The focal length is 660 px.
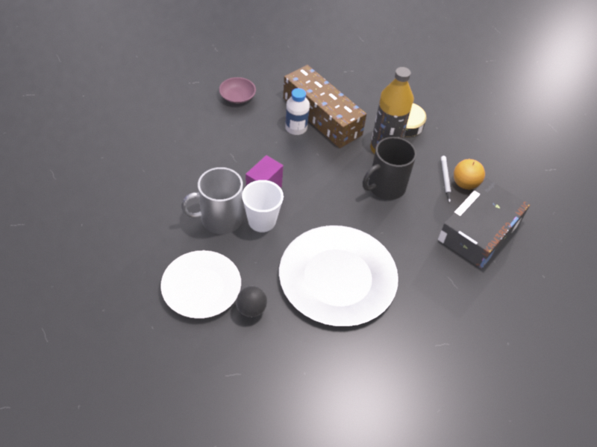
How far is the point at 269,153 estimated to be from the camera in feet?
4.806

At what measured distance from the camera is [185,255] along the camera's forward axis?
1.267 meters

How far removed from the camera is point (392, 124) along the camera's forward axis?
54.77 inches

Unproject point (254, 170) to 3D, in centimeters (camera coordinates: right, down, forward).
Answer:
(-8.8, -10.8, 134.0)

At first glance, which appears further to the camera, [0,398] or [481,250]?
[481,250]

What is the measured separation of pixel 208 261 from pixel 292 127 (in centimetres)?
39.6

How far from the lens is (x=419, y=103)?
1594 mm

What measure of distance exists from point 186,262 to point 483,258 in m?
0.576

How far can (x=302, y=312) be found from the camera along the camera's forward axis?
1207mm

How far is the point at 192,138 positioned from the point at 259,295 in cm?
46.7

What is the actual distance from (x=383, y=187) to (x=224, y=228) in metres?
0.341

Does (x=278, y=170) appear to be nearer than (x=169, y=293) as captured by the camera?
No

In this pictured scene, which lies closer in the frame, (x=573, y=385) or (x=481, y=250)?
(x=573, y=385)

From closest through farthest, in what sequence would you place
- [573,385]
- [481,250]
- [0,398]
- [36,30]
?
[0,398] → [573,385] → [481,250] → [36,30]

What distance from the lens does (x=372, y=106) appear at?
1.576m

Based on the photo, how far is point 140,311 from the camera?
1.207 metres

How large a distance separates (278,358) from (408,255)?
34.4 cm

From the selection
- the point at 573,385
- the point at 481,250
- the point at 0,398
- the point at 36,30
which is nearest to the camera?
the point at 0,398

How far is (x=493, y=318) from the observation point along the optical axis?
1243mm

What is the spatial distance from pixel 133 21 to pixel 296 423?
1.139 m

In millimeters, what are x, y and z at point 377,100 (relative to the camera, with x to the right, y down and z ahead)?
(189, -295, 1590)

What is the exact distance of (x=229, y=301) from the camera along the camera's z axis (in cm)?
121.4

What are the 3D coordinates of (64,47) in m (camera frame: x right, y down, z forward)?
(-0.580, -0.438, 1.640)
